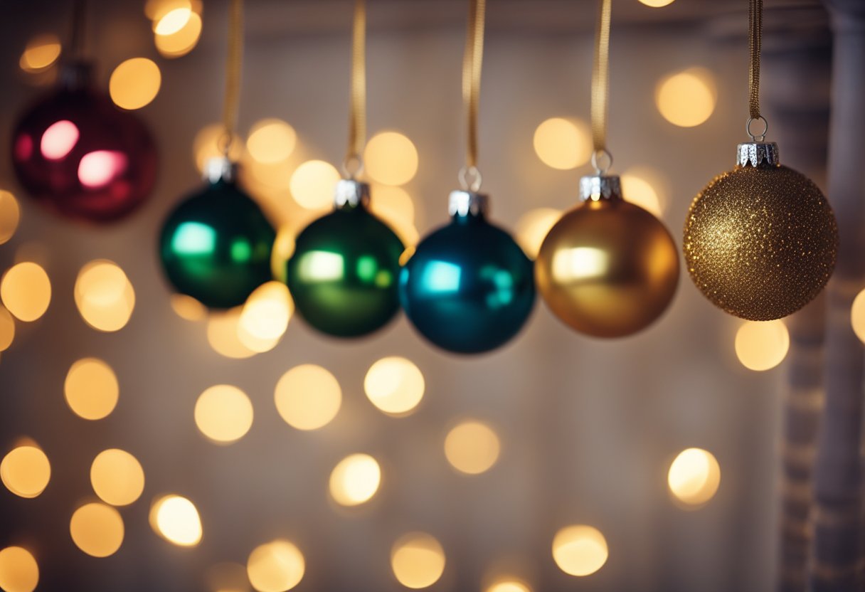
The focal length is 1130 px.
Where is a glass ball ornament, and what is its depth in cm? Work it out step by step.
Location: (760, 237)
Edges: (760, 142), (760, 320)
Span in pixels = 320 − 142 = 178 px
Physical span ≈ 6.8 cm
Depth = focal length × physical span / span in pixels = 1130 × 6.8 / 178 = 43.2 cm
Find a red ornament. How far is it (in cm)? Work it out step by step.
Location: (83, 152)
Edges: (38, 102), (135, 208)
Span in pixels = √((135 − 38)² + (208 − 102)²) = 144 px
Physical span ≈ 6.6 cm
Depth = focal length × physical span / span in pixels = 1130 × 6.6 / 144 = 51.8 cm
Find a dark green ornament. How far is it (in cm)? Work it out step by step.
Location: (467, 281)
Edges: (467, 352), (469, 193)
Span in pixels = √((469 − 467)² + (352 − 193)²) = 159 px
Physical span ≈ 6.6 cm
Depth = focal length × physical span / span in pixels = 1130 × 6.6 / 159 = 46.9 cm
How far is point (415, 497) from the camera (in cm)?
64.4
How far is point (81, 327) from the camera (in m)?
0.68
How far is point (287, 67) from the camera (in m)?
0.65
